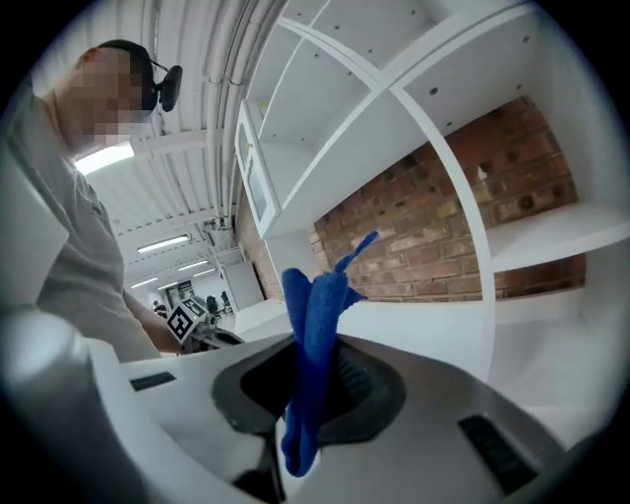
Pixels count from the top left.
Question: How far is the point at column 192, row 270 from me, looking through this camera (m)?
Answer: 3.95 m

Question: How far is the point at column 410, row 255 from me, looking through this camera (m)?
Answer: 0.45 m

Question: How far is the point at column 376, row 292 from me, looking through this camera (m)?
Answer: 0.62 m

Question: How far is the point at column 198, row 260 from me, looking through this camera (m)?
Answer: 4.03 m

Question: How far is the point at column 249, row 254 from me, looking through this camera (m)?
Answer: 2.71 m

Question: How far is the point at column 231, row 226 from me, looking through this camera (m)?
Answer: 3.17 m

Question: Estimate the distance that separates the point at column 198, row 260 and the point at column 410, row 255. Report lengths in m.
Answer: 5.39 m

